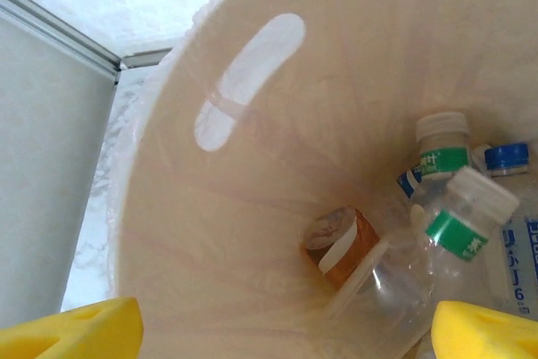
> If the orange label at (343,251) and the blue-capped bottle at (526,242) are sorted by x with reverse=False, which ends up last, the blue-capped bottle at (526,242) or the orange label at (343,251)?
the blue-capped bottle
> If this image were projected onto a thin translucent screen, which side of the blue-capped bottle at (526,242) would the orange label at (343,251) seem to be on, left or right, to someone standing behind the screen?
right
